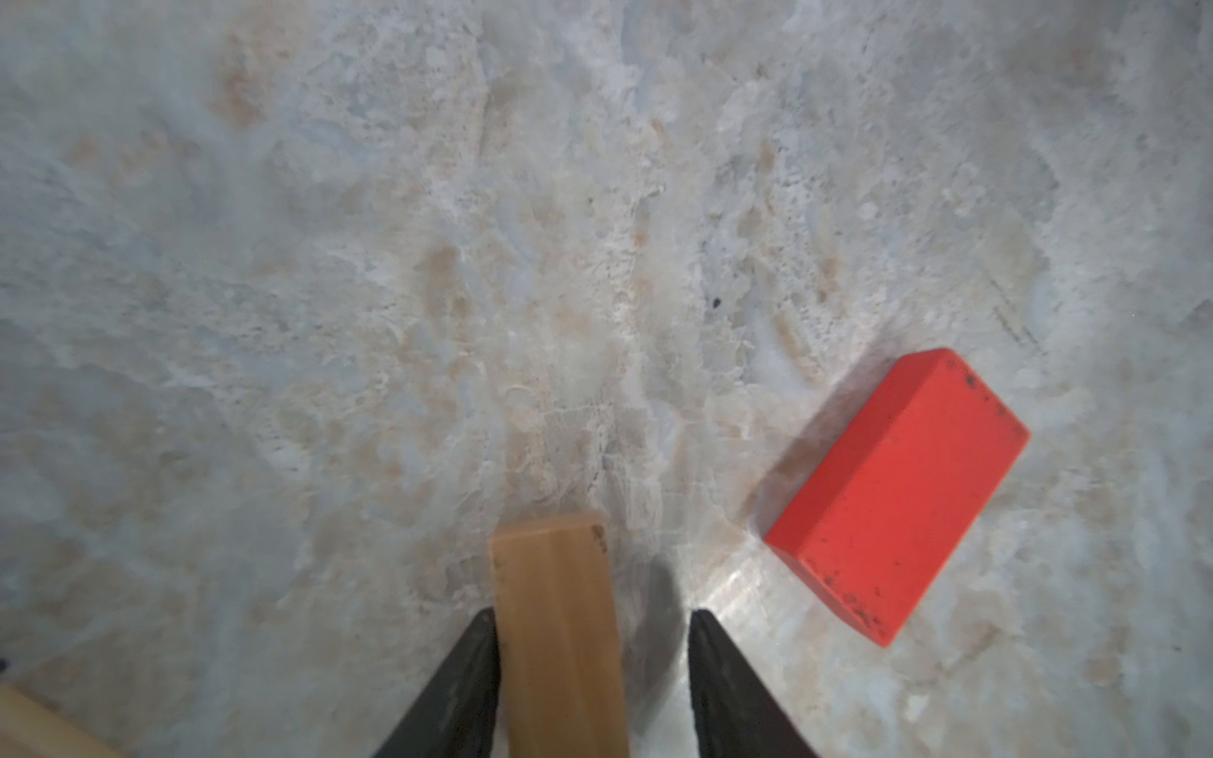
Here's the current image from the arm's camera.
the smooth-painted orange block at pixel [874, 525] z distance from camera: 4 inches.
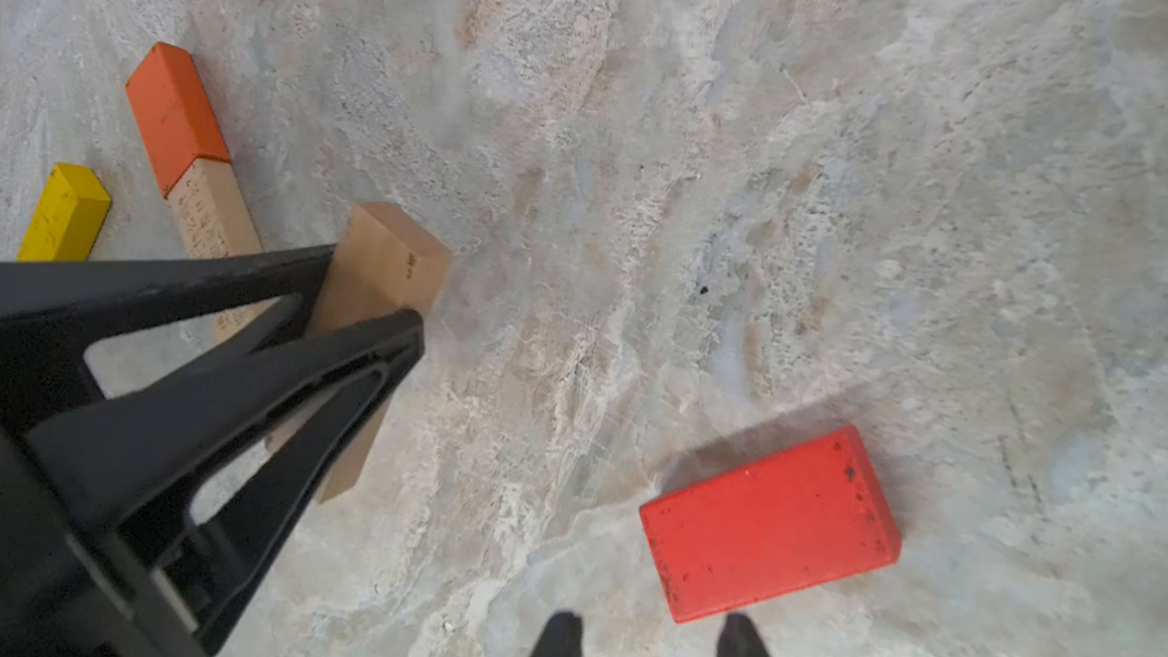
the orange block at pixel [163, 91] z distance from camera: 12 inches.
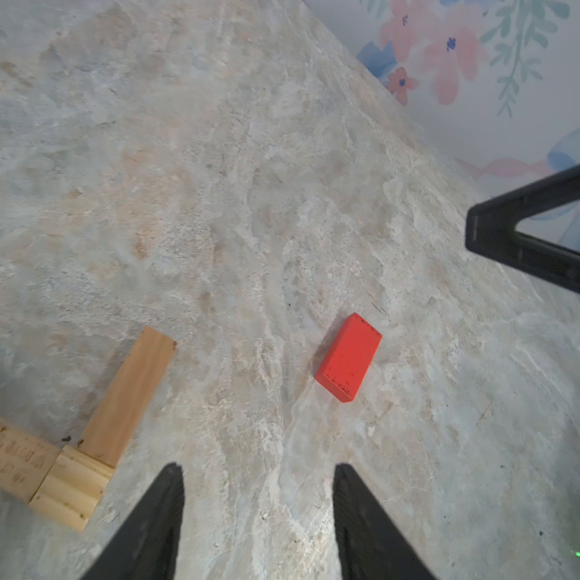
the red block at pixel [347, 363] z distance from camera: 10 inches.
